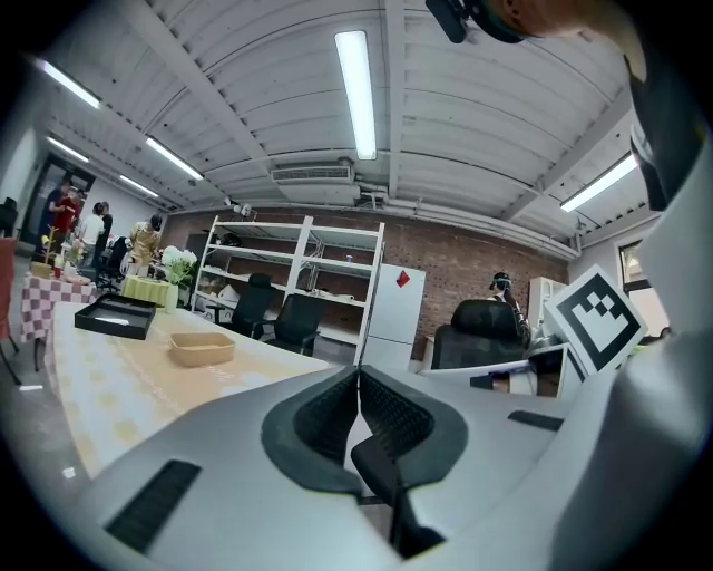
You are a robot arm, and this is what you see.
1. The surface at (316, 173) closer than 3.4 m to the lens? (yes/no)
yes
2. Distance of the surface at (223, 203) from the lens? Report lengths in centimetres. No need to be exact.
Approximately 316 cm.
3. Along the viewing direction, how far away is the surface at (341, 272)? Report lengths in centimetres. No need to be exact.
About 248 cm from the camera.
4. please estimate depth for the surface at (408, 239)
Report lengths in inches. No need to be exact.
Close to 99 in.
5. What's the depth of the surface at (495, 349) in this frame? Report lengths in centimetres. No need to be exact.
Roughly 65 cm from the viewpoint.
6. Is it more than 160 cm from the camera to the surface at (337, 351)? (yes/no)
yes
